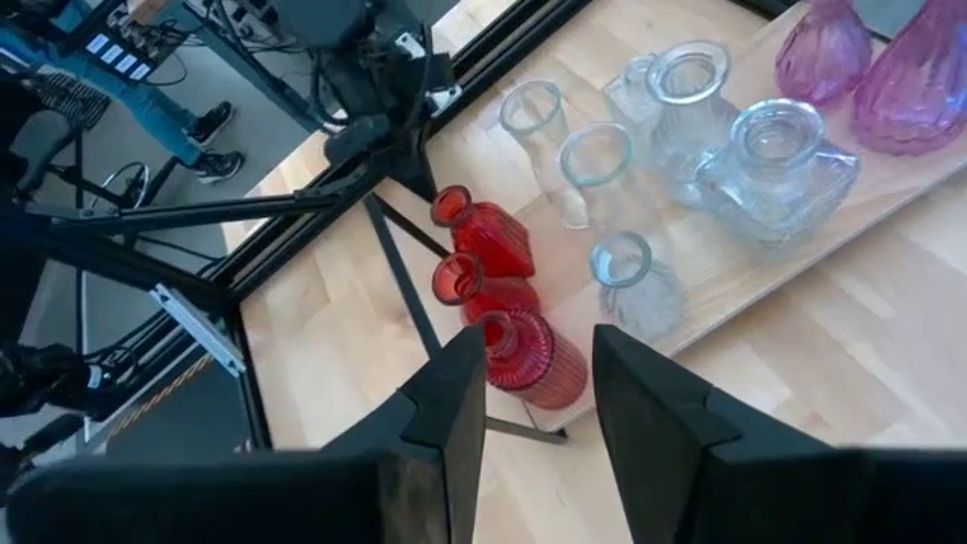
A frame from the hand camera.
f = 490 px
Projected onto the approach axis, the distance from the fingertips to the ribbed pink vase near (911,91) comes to 25.4 cm.
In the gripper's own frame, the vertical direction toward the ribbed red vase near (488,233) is down.
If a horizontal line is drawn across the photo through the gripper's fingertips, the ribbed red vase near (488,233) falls above it.
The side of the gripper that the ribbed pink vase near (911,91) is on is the right.
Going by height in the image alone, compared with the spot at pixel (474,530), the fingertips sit higher.
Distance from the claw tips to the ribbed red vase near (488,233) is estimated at 30.2 cm.
